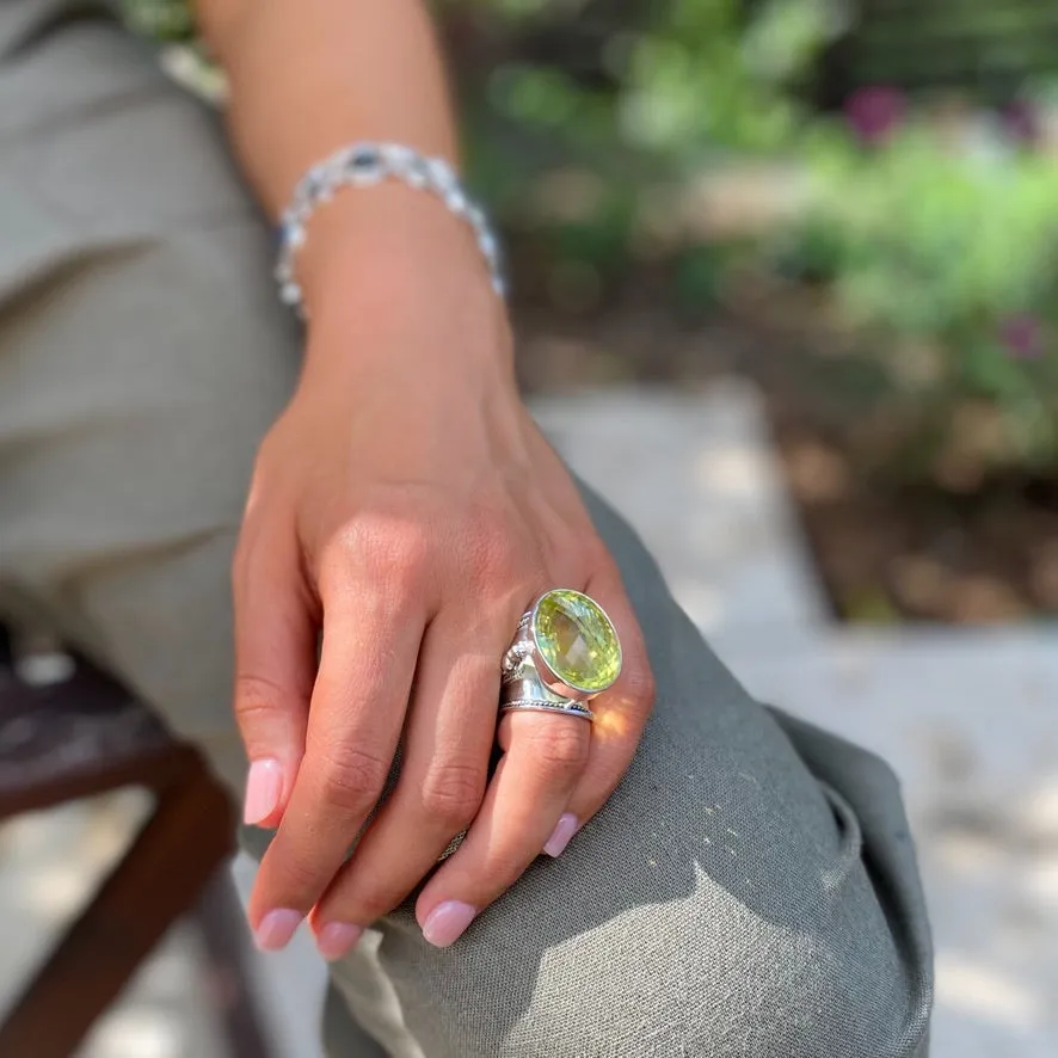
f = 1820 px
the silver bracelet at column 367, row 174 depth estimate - 18 inches.
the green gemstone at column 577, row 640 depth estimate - 15 inches.
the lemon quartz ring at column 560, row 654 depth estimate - 15 inches.
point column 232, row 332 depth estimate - 18 inches.
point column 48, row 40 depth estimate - 19 inches.
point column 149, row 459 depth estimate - 17 inches.
